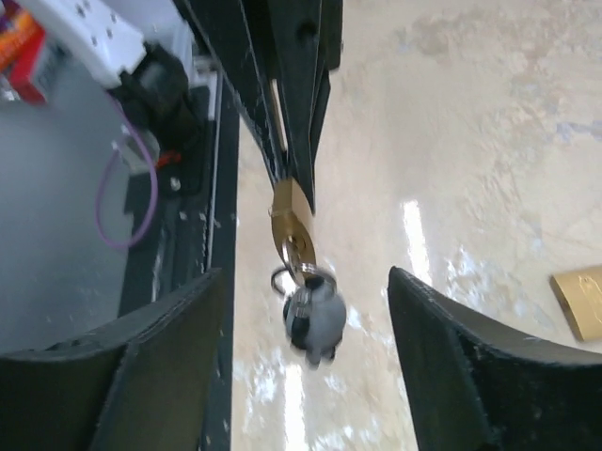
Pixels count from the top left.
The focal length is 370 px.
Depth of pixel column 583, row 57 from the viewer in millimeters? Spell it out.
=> Four hundred eighty-one millimetres
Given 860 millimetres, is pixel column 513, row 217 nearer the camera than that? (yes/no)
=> Yes
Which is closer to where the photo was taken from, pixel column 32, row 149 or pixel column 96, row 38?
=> Pixel column 96, row 38
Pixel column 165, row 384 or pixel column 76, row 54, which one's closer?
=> Pixel column 165, row 384
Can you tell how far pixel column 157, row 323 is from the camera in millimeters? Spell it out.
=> Eighty-eight millimetres
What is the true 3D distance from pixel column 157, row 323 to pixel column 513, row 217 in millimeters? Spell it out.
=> Four hundred twenty-four millimetres
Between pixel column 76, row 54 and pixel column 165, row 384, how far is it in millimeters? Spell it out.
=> Four hundred thirty-six millimetres
